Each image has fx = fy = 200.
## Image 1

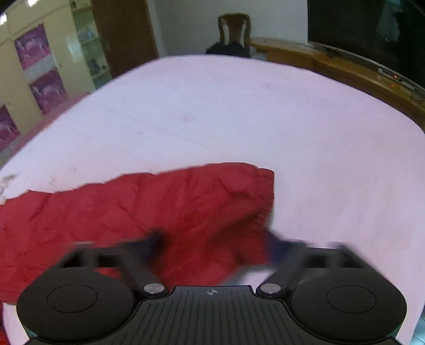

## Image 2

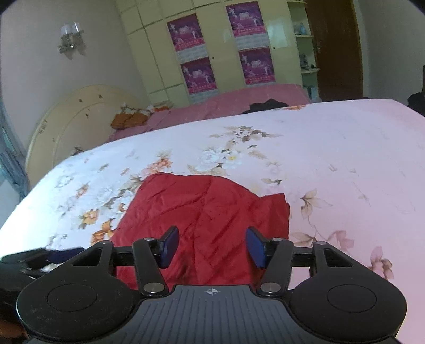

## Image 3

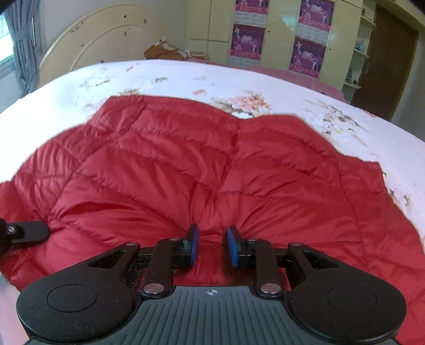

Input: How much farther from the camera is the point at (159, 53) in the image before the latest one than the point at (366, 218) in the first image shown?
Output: 70 in
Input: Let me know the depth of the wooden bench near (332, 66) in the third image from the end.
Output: 32 in
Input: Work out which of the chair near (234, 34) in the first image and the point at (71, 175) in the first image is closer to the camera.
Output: the point at (71, 175) in the first image
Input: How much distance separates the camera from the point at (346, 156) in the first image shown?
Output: 8 in
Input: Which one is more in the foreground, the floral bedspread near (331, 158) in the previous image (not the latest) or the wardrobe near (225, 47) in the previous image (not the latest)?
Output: the floral bedspread
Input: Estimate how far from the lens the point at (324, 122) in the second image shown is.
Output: 19 in
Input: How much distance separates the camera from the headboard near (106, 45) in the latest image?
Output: 38 in
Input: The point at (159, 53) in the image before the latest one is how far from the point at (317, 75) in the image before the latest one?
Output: 83 in
